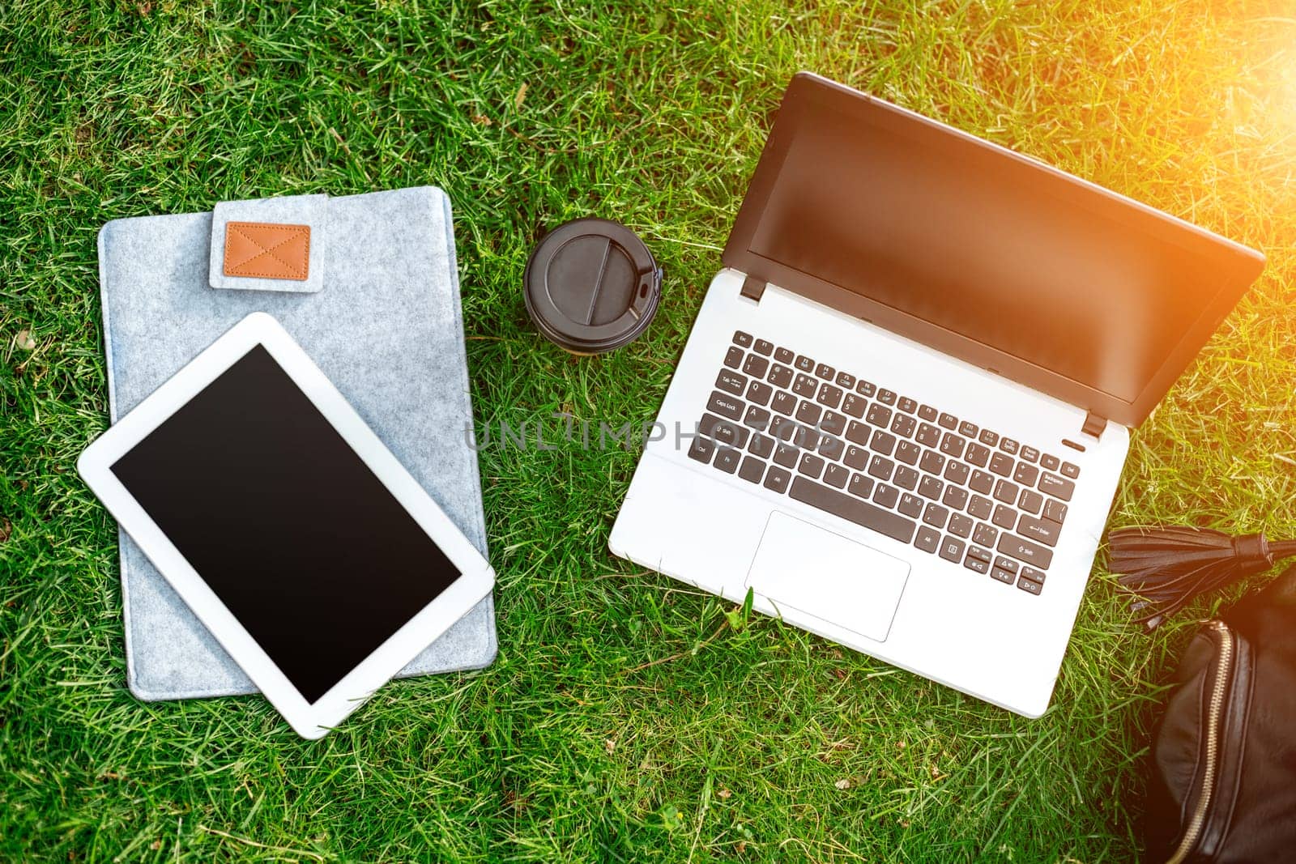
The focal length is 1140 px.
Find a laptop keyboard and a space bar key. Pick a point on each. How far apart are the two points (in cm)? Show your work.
Laptop keyboard: at (887, 462), depth ~ 79.0 cm
Space bar key: at (853, 509), depth ~ 78.7 cm
Offset across the image ~ 4.0 cm
Depth offset = 79.0 - 78.7 = 0.3 cm
Distance = sqrt(offset across the image**2 + depth offset**2) = sqrt(4.0**2 + 0.3**2) = 4.0 cm
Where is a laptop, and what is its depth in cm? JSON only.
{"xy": [920, 390], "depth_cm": 79.7}
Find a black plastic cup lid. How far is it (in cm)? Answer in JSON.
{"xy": [591, 285], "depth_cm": 78.1}
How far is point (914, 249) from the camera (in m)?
0.719
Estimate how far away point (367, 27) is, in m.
0.864
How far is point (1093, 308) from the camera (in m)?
0.713
